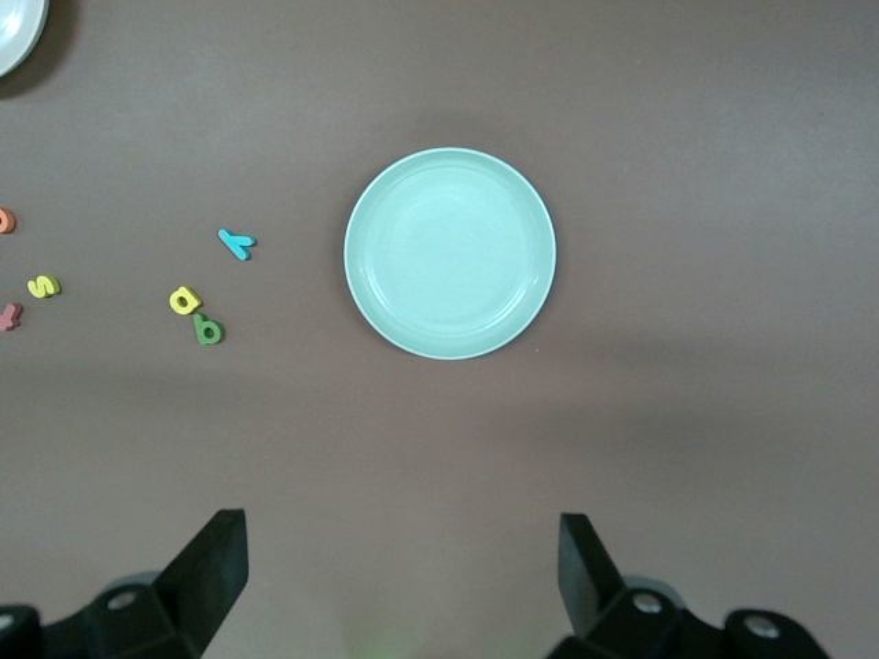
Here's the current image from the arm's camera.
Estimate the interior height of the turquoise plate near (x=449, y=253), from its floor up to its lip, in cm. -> 1.8 cm
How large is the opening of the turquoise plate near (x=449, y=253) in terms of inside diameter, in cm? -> 18.7 cm
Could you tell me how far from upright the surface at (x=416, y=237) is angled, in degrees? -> 88 deg
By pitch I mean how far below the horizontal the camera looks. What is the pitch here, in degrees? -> 77 deg
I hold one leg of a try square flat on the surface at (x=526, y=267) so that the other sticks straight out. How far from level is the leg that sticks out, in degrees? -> 70 deg
